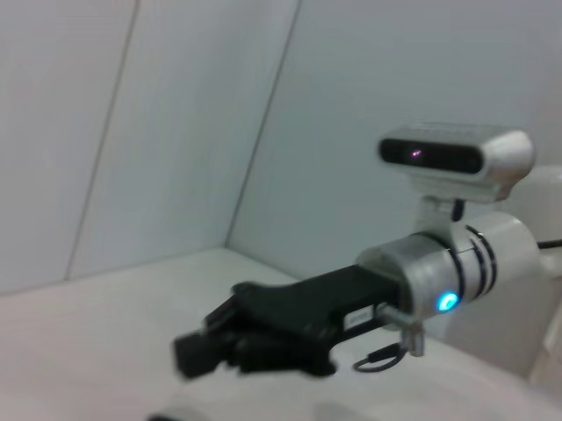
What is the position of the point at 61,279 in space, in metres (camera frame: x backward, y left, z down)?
(-0.582, 0.231, 0.072)

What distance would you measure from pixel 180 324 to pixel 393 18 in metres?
0.580

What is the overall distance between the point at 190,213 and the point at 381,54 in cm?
39.3

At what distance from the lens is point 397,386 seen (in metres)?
0.619

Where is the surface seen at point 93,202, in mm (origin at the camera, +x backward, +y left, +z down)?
(-588, 199, -12)

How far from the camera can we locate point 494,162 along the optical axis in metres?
0.347

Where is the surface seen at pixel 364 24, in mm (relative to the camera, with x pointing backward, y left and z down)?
(-862, -143, -302)

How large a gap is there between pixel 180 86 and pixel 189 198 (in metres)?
0.180

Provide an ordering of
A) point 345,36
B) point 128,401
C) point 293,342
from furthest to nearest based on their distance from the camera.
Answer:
point 345,36 → point 128,401 → point 293,342

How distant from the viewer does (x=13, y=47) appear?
1.418 ft

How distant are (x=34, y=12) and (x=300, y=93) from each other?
1.715 feet

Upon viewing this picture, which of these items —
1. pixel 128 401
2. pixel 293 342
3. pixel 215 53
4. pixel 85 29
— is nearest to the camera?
pixel 293 342

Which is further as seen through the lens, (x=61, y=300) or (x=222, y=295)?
(x=222, y=295)

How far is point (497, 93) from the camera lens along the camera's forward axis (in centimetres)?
81.1

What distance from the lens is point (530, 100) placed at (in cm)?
80.1

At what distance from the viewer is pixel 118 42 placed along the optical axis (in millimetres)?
540

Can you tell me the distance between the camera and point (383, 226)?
872 mm

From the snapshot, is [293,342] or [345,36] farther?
[345,36]

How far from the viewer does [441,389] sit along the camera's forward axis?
65.3 centimetres

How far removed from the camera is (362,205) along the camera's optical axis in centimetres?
88.1

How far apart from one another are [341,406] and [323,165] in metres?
0.459

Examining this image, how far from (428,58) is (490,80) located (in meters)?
0.097

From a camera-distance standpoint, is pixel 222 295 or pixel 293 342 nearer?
pixel 293 342
